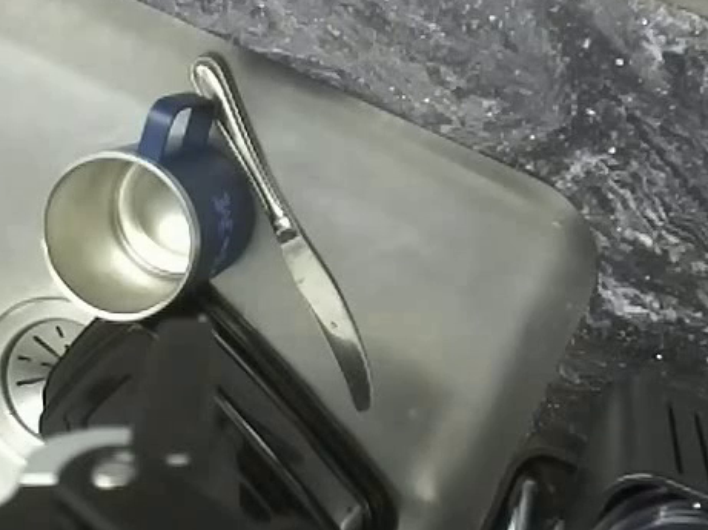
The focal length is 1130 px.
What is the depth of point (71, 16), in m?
0.674
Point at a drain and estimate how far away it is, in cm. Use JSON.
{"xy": [29, 337], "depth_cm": 72.1}
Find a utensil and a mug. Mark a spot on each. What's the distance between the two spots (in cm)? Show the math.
Utensil: pixel (214, 80), depth ~ 65.1 cm
Mug: pixel (152, 214), depth ~ 68.1 cm
Offset in the image plane ~ 8.7 cm
Depth offset = 68.1 - 65.1 = 3.0 cm
Distance = sqrt(offset in the image plane**2 + depth offset**2) = sqrt(8.7**2 + 3.0**2) = 9.2 cm
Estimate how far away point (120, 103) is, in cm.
67.6
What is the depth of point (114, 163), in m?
0.652
